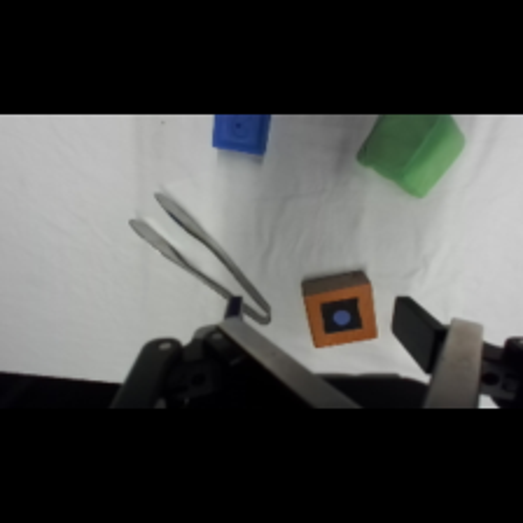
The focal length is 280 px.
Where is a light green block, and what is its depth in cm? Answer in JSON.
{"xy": [412, 150], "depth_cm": 30.2}
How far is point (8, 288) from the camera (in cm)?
42.4
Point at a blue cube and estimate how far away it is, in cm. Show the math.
Pixel: (241, 131)
Edge pixels: (213, 135), (267, 135)
Apparent size = 267 - 213 = 54 px
Physical size ≈ 5.6 cm
Depth = focal length × physical size / apparent size = 280 × 5.6 / 54 = 29.0 cm
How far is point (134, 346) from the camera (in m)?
0.455
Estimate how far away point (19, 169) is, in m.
0.362
